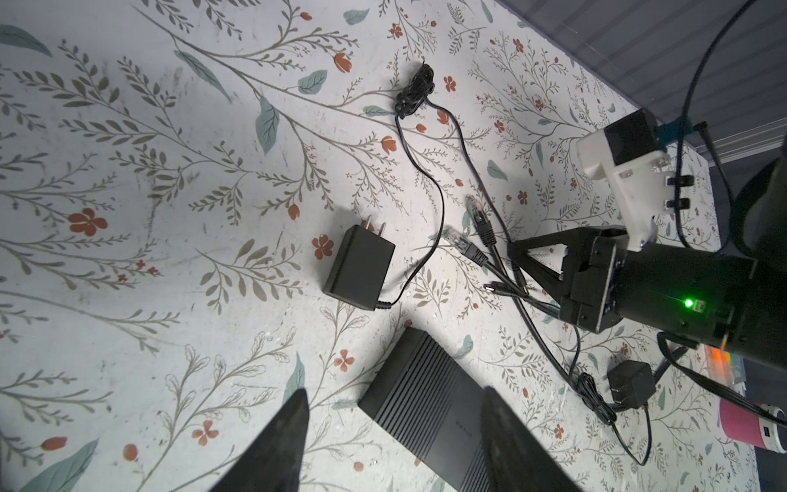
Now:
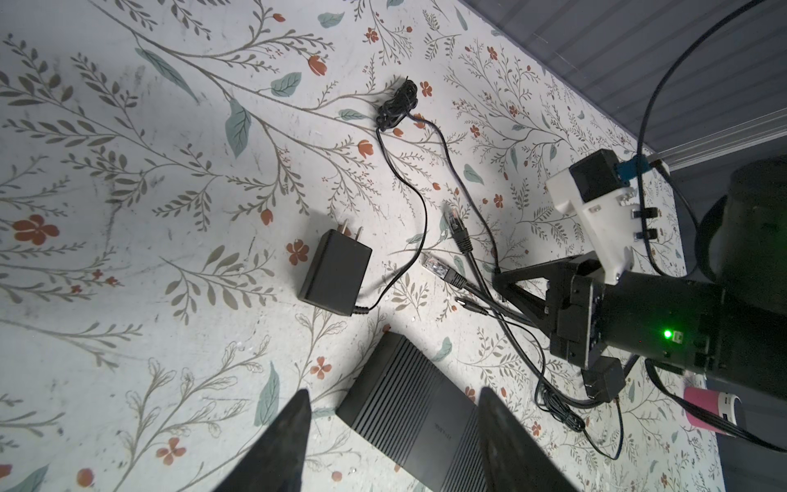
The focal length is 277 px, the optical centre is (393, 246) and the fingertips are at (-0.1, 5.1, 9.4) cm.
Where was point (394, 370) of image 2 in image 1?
[415, 366]
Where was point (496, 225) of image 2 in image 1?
[520, 223]
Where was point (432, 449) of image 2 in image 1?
[453, 446]
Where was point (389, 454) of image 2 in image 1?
[410, 448]
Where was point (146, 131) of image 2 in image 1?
[183, 130]
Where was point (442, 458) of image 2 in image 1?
[463, 456]
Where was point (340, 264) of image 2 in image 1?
[363, 258]
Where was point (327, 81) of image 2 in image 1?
[352, 78]
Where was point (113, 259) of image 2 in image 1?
[154, 250]
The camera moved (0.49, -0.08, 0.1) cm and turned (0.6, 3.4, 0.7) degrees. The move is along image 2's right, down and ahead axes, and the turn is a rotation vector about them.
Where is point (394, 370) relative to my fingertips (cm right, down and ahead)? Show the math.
Same point in image 1: (415, 366)
Lens distortion: small
Corrected for the turn = (415, 366) rotated by (-0.6, -3.4, -0.7) degrees = (400, 369)
Disparity in x = 400 - 394 = 6 px, too small to triangulate
Depth ≈ 19.6 cm
Right of the camera ≈ 0.0 cm
Down from the camera ≈ 8.3 cm
From the fingertips = (right, down, depth) - fingertips = (0.0, 8.3, 19.6) - (-0.1, 5.1, 9.4) = (0.1, 3.2, 10.2) cm
Between the fingers? no
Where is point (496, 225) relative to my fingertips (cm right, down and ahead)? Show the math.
Same point in image 1: (520, 223)
Lens distortion: small
Corrected for the turn = (520, 223) rotated by (-0.6, -3.4, -0.7) degrees = (500, 225)
Disparity in x = 500 - 496 = 4 px, too small to triangulate
Depth ≈ 31.7 cm
Right of the camera ≈ 11.8 cm
Down from the camera ≈ -2.2 cm
From the fingertips = (right, down, depth) - fingertips = (11.8, -2.2, 31.7) - (-0.1, 5.1, 9.4) = (11.9, -7.3, 22.3) cm
Between the fingers? no
